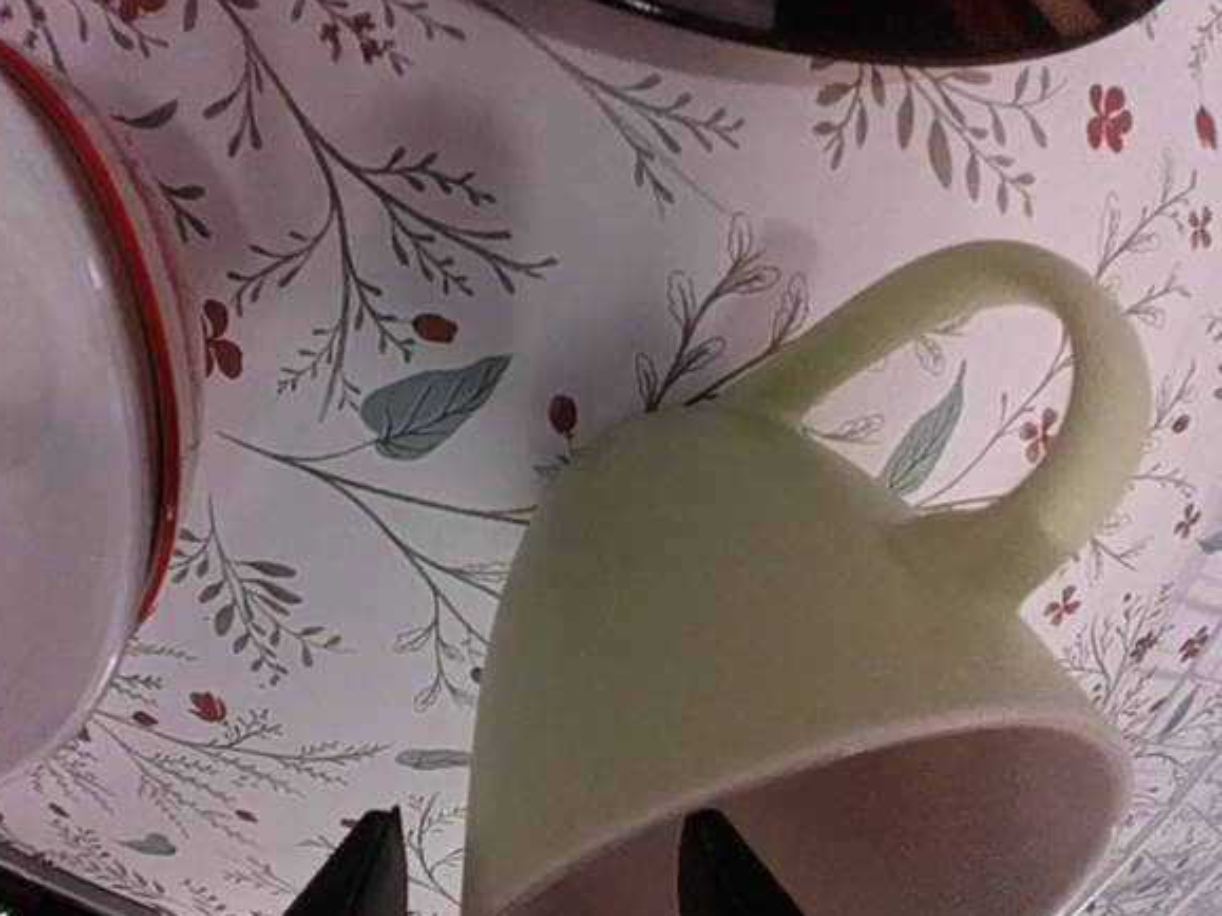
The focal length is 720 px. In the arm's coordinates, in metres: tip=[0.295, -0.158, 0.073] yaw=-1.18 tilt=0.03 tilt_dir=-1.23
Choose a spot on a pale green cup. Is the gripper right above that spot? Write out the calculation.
Pale green cup: pixel (737, 634)
Spot straight below the gripper: (542, 841)
Error right in the image ~ 0.019 m
Error up in the image ~ 0.045 m
Image right, in the arm's axes = (cos(yaw), sin(yaw)) = (cos(-1.18), sin(-1.18)) = (0.381, -0.925)
Image up, in the arm's axes = (-sin(yaw), cos(yaw)) = (0.925, 0.381)
Move = error right * image right + error up * image up = 0.019 * (0.381, -0.925) + 0.045 * (0.925, 0.381) = (0.049, 0.000) m
Target = tip + move = (0.295, -0.158) + (0.049, 0.000) = (0.344, -0.158) m
Distance to move = sqrt(0.049**2 + 0.000**2) = 0.049 m
Lined up (within 0.02 m)? 0.049 >= 0.02, so no
